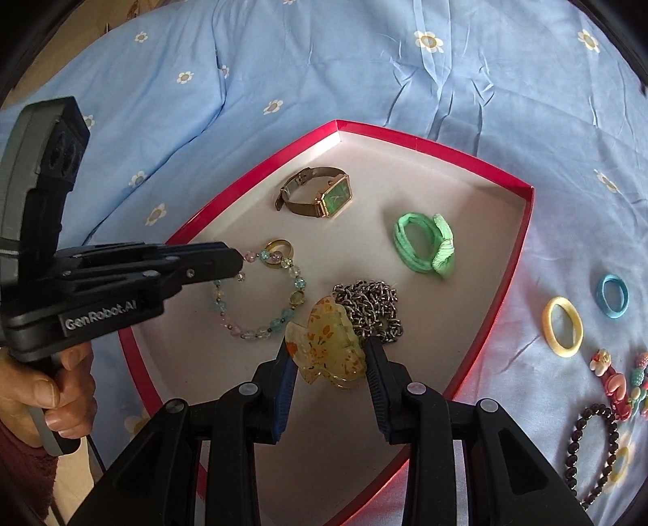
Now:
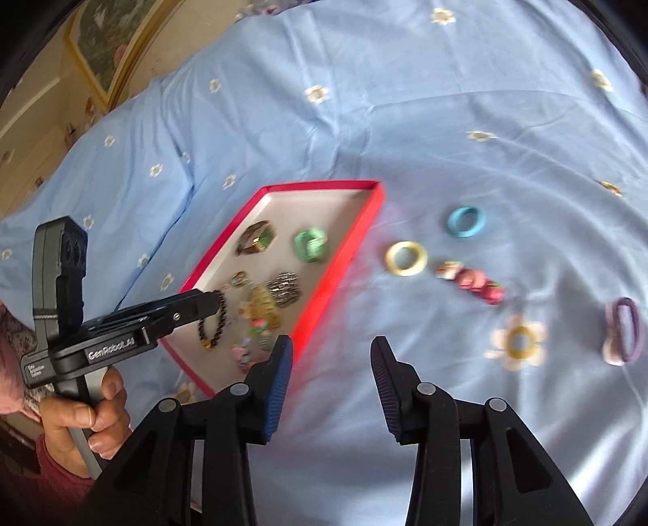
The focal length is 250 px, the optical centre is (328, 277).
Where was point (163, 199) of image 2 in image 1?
[183, 111]
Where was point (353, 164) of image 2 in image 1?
[469, 140]
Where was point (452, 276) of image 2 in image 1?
[602, 374]
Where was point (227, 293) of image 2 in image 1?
[249, 271]
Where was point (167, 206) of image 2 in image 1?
[185, 121]
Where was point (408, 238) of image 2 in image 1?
[559, 291]
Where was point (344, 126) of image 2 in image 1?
[449, 91]
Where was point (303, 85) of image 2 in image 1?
[414, 26]
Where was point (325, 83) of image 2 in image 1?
[439, 34]
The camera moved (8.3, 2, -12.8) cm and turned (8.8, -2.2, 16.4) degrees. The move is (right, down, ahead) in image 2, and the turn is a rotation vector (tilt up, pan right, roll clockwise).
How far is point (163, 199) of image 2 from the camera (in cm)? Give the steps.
Match in image 1: (183, 111)
Lens distortion: too large to triangulate
Estimated depth: about 64.4 cm
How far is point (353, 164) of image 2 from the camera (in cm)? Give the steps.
Match in image 1: (469, 140)
Lens distortion: too large to triangulate
Estimated depth: about 37.1 cm
